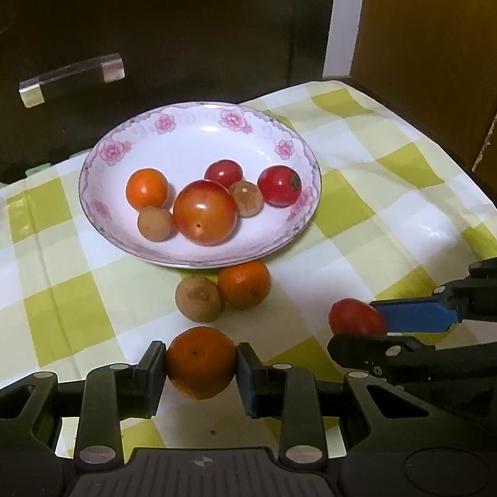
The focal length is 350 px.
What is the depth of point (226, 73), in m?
0.318
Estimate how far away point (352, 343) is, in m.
0.158
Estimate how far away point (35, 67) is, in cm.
23.8
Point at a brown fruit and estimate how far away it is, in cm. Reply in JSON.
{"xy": [198, 299], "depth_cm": 21.0}
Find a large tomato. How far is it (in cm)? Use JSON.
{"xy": [205, 212], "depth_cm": 22.6}
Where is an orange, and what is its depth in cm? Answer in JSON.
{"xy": [244, 284], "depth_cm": 21.4}
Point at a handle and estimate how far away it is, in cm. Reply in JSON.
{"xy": [73, 78], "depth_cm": 24.8}
